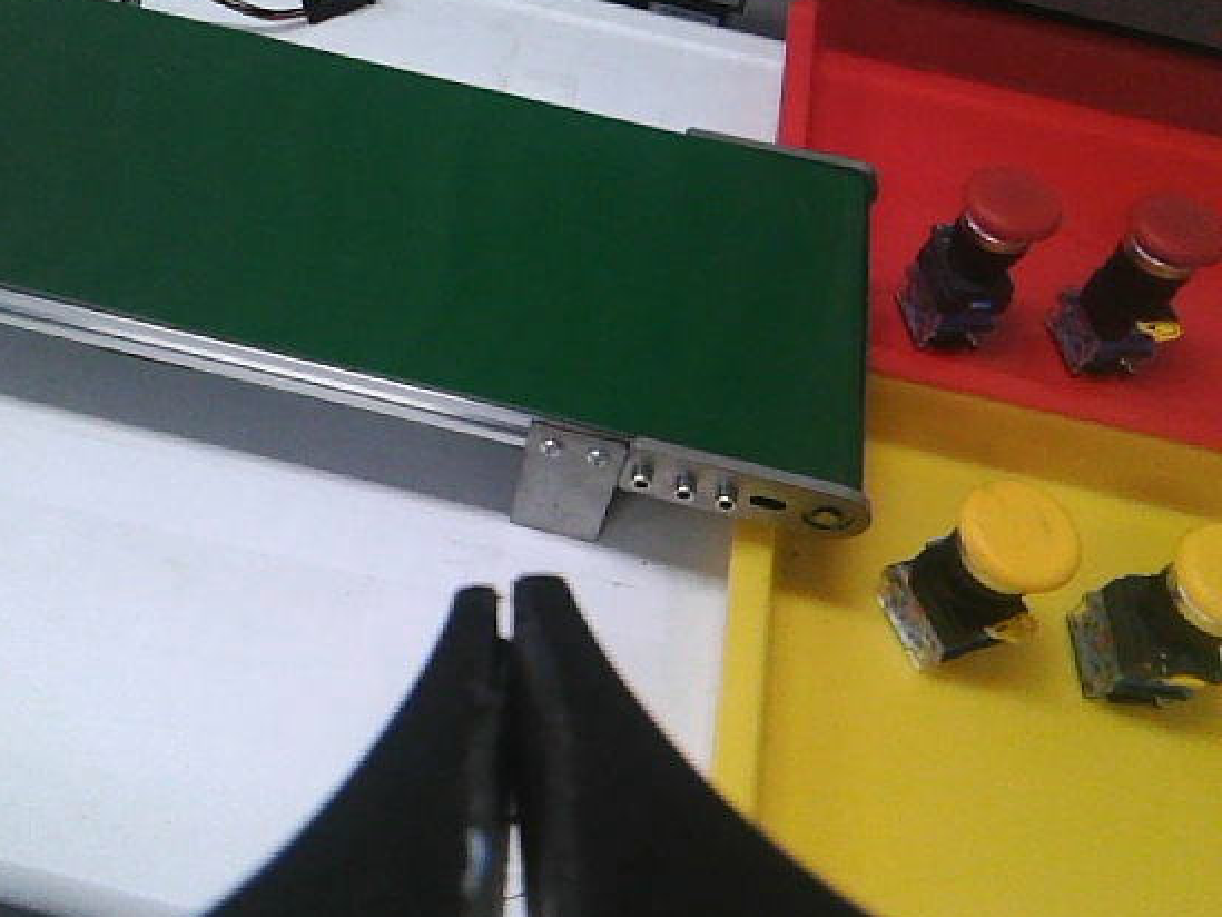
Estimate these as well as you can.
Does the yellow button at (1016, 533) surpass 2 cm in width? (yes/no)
yes

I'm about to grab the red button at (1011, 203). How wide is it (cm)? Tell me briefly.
It measures about 3.6 cm.

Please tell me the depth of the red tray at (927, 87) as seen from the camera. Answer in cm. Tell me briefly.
Its depth is about 58.2 cm.

